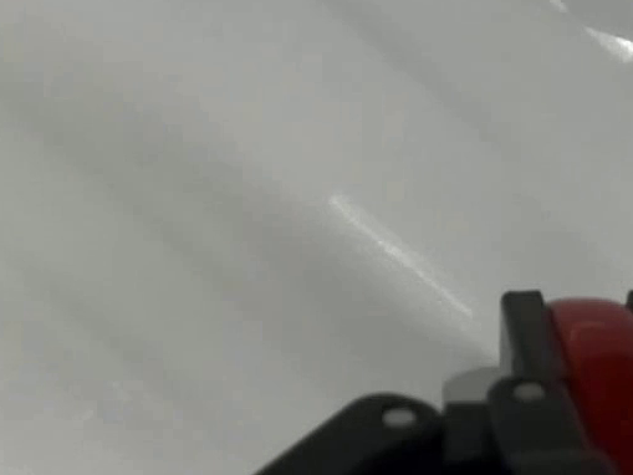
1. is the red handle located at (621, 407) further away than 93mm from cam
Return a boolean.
true
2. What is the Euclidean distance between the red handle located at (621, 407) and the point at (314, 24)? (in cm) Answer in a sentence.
Going straight from the red handle located at (621, 407) to the point at (314, 24) covers 16.8cm.
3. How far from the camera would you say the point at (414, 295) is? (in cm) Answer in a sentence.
Relative to the camera, the point at (414, 295) sits at a depth of 27.9cm.
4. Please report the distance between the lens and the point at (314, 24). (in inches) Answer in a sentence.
The camera sees the point at (314, 24) at a depth of 10.6in.
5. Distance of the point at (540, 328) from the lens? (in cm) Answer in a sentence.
Measured from the camera, the point at (540, 328) is 14.7cm away.
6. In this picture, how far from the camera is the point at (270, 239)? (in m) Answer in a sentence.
From where the picture was taken, the point at (270, 239) is about 0.292m away.
